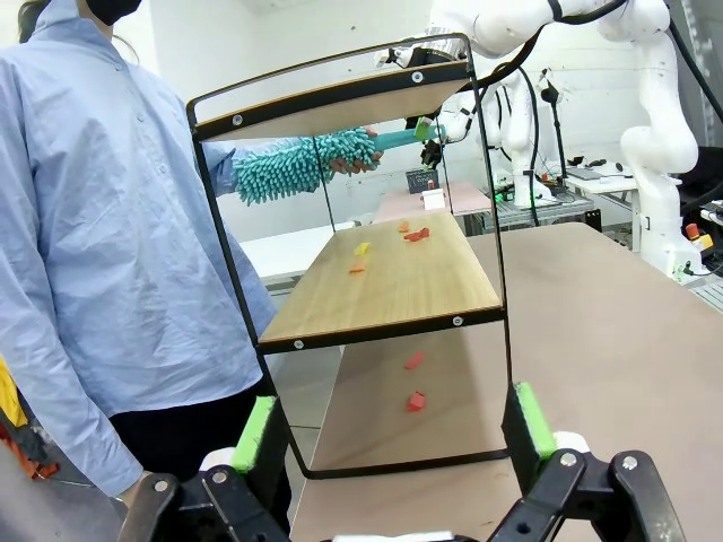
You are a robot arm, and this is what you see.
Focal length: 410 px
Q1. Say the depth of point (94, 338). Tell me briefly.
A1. About 15.3 inches.

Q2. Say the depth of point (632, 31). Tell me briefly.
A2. About 26.0 inches.

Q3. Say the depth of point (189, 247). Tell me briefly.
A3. About 19.8 inches.

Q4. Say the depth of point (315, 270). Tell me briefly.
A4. About 19.1 inches.

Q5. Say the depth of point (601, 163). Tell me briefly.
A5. About 96.7 inches.

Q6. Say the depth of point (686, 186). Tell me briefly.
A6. About 76.5 inches.

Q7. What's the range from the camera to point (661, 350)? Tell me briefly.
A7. Roughly 17.0 inches from the viewpoint.

